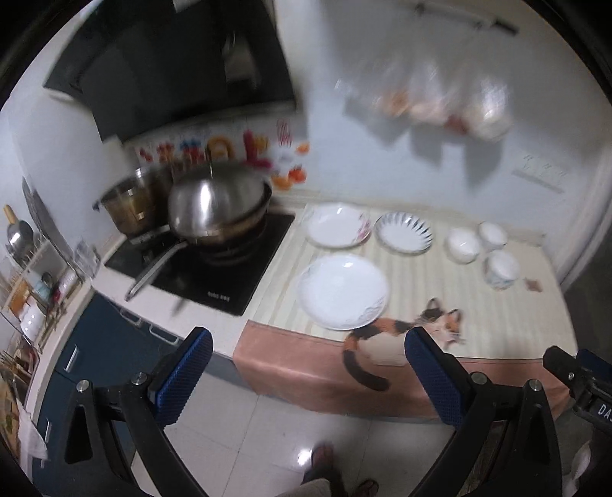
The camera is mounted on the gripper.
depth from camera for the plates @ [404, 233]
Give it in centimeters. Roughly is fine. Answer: I'd estimate 69 centimeters.
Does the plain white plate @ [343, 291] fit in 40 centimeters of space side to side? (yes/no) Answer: yes
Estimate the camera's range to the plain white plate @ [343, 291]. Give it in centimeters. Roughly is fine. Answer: 56 centimeters.
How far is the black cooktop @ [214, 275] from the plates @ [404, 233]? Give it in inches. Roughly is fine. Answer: Close to 23 inches.
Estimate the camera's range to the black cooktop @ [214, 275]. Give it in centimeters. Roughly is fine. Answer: 62 centimeters or so.
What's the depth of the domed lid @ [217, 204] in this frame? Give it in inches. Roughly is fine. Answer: Close to 21 inches.
